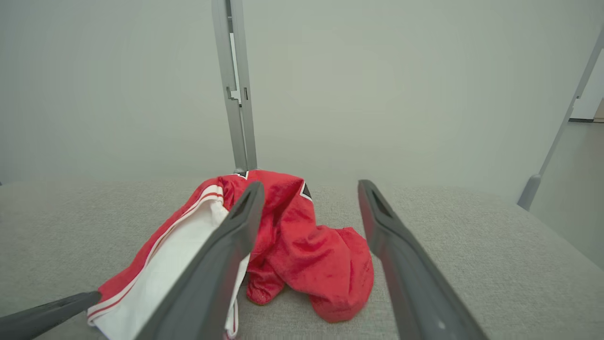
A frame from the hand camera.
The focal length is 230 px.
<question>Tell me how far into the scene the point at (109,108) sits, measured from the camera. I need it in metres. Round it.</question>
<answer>0.71 m.</answer>
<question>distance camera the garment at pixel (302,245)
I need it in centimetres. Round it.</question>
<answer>21 cm.</answer>
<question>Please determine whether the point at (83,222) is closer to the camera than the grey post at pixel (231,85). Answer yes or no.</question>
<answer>Yes.</answer>
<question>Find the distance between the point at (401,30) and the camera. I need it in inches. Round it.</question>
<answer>23 in.</answer>
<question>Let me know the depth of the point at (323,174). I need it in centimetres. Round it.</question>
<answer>78 cm.</answer>
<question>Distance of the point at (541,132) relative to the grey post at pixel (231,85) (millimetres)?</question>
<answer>945 mm.</answer>
